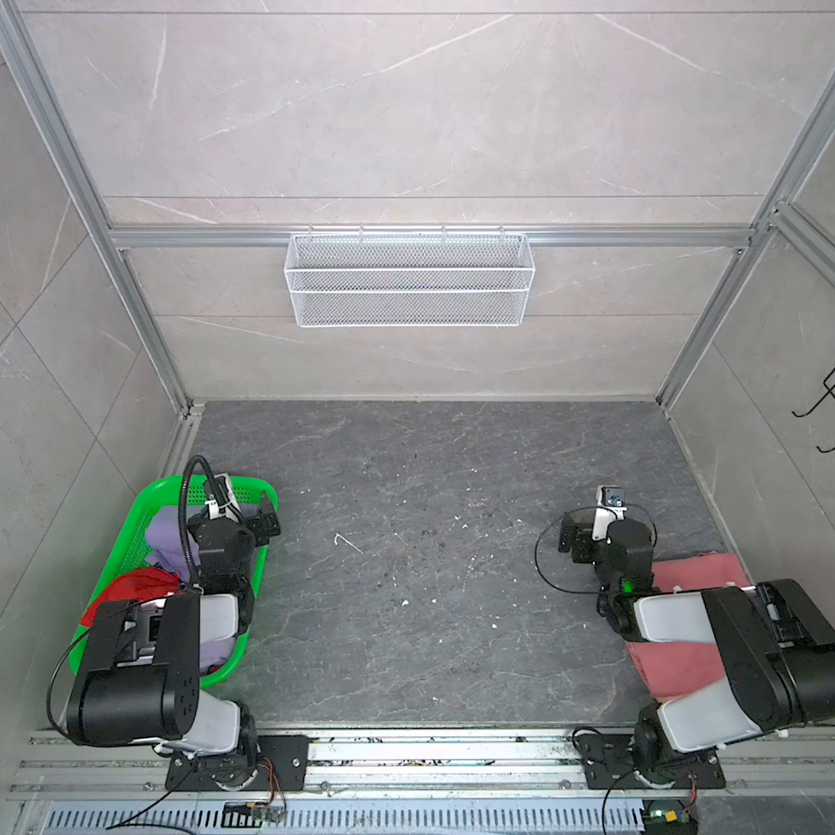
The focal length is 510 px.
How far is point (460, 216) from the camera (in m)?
0.923
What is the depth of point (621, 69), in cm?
75.4
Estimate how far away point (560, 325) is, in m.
1.103
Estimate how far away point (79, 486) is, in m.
0.862
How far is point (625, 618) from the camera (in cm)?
70.4
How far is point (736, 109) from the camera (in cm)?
79.9
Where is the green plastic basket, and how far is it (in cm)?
(129, 545), 90.1 cm
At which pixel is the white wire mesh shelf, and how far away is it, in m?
(444, 284), 0.899 m
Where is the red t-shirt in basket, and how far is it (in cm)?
(133, 586), 82.1 cm
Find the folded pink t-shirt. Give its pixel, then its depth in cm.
(666, 669), 80.3 cm
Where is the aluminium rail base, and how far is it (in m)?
(64, 785), 0.742 m
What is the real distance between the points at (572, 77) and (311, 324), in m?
0.569
